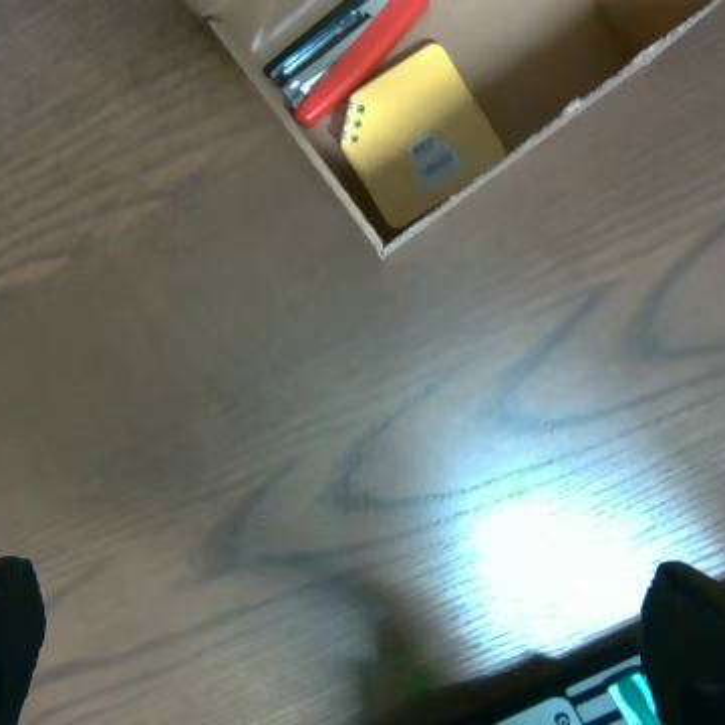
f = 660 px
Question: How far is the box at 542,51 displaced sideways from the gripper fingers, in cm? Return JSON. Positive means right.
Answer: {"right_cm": 12.1}

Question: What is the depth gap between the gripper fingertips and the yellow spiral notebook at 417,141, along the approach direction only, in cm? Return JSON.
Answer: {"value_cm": 32.9}

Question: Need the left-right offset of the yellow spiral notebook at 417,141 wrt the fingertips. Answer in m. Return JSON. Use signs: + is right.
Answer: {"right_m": 0.048}

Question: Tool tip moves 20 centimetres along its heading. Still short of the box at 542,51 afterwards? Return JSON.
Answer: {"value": true}

